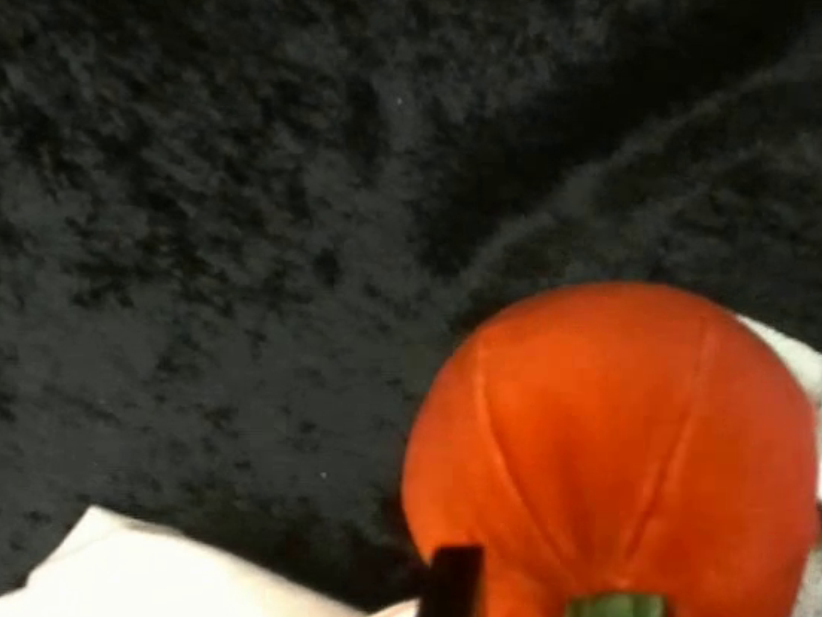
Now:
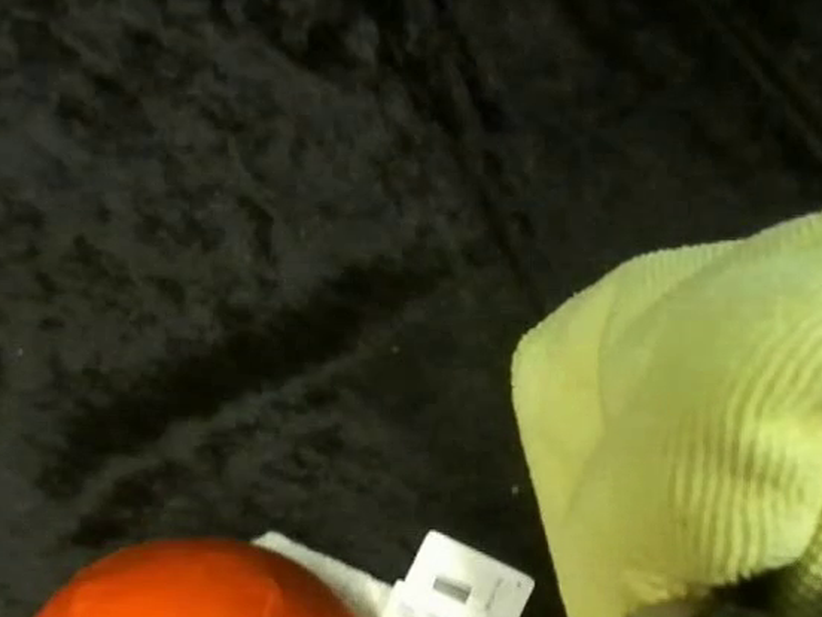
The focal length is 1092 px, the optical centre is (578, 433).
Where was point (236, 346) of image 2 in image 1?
[637, 65]
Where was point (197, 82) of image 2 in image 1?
out of view
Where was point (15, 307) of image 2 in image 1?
[391, 47]
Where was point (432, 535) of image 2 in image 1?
out of view
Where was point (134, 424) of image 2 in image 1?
[525, 176]
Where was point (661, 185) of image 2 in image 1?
out of view
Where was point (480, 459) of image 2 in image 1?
out of view
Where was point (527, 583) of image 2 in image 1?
out of view
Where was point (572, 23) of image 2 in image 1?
out of view
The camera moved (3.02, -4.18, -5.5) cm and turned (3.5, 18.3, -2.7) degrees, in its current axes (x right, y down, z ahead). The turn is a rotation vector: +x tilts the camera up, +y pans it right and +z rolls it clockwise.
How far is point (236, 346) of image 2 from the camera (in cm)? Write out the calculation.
Match in image 1: (637, 65)
Lens distortion: small
Corrected for the turn = (637, 65) rotated by (-3.5, -18.3, 2.7) degrees = (300, 123)
Parallax in y = 123 - 346 = -223 px
Pixels from centre = 123 - 433 = -310 px
Depth = (focal length * move down - pixels from centre * move ahead) / parallax = (1092 * (-4.18) - (-310) * (-5.5)) / (-223) = (-4564.56 - 1705) / (-223) = -6269.56 / (-223) = 28.1 cm
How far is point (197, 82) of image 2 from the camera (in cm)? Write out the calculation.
Match in image 1: out of view, so can't triangulate
Depth ≈ 26.5 cm
